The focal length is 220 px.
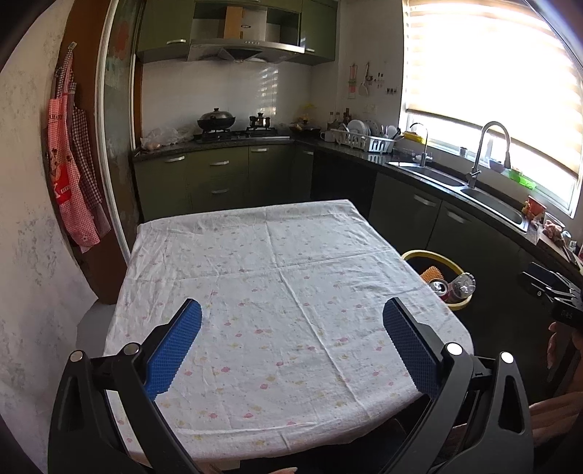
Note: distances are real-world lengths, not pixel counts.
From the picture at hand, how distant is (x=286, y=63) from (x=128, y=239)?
210.2cm

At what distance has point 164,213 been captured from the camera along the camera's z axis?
1.500 m

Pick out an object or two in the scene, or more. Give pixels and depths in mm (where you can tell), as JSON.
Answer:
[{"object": "table", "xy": [203, 255], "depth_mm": 446}, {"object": "bin", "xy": [415, 255], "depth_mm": 578}, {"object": "red can", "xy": [439, 286], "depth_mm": 426}, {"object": "clear bottle", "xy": [464, 283]}]

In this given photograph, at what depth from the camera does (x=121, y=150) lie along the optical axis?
1005mm

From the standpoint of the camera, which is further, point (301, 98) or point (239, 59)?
point (301, 98)

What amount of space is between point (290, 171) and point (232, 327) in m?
1.666

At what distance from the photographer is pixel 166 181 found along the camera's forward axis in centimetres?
139.6

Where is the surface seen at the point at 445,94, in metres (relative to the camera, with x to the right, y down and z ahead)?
(1.070, -0.997, 1.007)

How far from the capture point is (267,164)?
169.8cm

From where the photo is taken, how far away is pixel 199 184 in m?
1.526

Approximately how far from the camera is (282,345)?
0.284 meters

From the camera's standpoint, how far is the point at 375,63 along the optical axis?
132.6cm

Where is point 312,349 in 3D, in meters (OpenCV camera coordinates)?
(0.032, 0.148, 0.279)

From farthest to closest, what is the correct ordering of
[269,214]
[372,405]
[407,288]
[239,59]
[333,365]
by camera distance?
[239,59], [269,214], [407,288], [333,365], [372,405]

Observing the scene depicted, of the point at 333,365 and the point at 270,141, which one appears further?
the point at 270,141

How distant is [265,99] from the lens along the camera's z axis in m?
1.862

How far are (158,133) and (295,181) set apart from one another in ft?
4.027

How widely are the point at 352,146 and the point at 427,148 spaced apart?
21.79 inches
